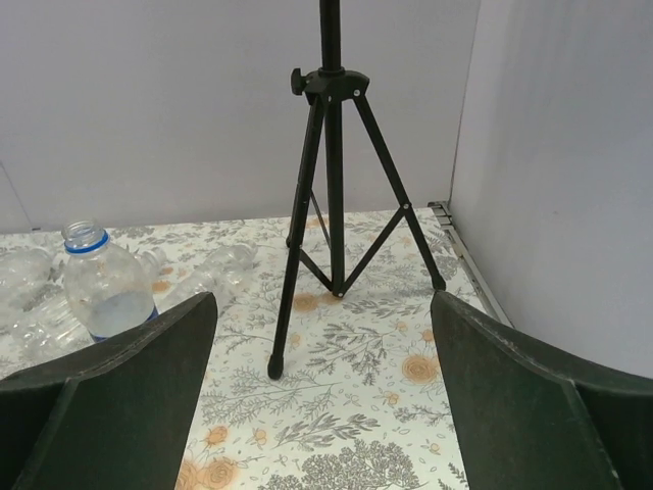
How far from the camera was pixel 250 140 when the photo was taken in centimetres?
68.6

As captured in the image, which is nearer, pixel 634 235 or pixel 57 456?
pixel 57 456

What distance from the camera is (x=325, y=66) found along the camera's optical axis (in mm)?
380

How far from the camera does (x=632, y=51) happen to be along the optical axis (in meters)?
0.335

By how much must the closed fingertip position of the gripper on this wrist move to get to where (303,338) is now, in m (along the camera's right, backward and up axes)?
(-0.028, -0.361, -0.094)

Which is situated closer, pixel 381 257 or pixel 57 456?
pixel 57 456

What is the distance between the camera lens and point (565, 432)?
0.215 ft

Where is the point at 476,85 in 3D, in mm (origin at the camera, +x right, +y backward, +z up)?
(234, -621, 256)

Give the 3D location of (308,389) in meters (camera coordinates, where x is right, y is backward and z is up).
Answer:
(-0.021, -0.450, -0.157)

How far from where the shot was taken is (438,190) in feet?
2.516

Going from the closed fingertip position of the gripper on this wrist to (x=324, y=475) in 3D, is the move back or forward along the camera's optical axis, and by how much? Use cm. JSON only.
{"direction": "forward", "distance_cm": 22.5}

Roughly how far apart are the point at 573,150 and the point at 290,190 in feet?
1.524

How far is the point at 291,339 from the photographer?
50.9cm

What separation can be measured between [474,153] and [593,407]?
650mm

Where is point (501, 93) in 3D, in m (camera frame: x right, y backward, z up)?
(0.241, -0.550, 0.216)

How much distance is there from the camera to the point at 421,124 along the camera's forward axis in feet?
2.266

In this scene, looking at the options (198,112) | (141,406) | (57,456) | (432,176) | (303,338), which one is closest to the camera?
(57,456)

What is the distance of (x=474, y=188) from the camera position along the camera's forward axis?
65.9cm

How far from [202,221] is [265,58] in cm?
31.7

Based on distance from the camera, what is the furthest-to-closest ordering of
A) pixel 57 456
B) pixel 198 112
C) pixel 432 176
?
pixel 432 176, pixel 198 112, pixel 57 456

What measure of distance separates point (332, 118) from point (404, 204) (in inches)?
5.41

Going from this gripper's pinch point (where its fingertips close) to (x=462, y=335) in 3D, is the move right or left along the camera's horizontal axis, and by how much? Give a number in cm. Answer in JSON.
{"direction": "right", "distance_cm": 4.0}

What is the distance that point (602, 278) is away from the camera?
0.384 m

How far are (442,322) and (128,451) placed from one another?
98 mm

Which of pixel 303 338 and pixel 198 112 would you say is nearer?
pixel 303 338

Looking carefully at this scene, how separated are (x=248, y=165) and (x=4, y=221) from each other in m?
0.468

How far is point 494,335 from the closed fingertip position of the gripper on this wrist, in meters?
0.066
